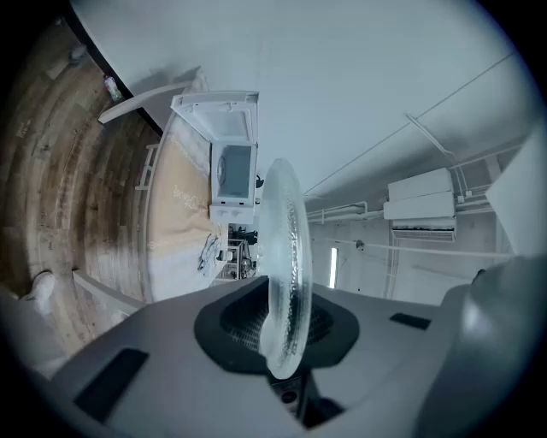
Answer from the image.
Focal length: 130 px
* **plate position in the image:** <286, 257>
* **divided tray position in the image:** No divided tray visible
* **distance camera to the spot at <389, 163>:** 4.0 ft
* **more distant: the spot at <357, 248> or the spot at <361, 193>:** The spot at <361, 193>
